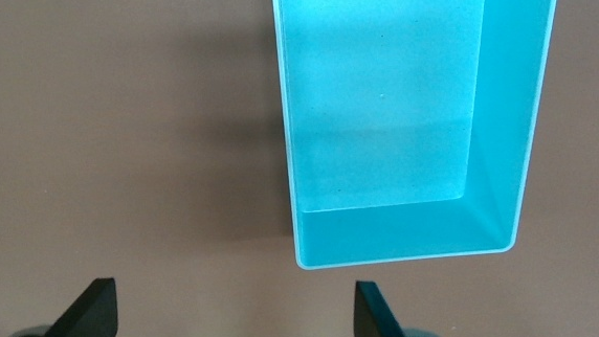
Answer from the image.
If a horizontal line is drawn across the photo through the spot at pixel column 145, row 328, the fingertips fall above it.
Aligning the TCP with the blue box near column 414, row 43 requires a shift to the right.
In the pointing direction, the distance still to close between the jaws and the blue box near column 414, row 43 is 0.31 meters.
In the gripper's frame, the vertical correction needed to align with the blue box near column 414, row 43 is 0.14 meters up.
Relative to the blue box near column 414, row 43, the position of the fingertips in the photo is lower.
